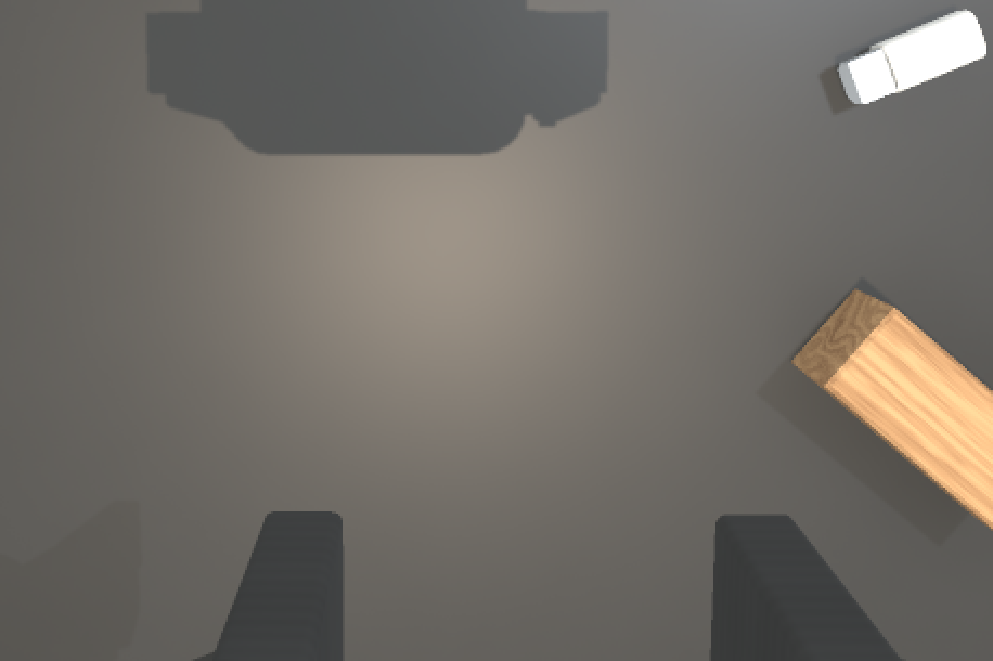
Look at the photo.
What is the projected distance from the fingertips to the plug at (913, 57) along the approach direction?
Close to 26.1 centimetres.
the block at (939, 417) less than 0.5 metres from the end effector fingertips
yes
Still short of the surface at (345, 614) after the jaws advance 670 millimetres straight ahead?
no
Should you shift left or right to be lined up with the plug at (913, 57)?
The answer is right.
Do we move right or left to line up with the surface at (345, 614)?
The answer is left.
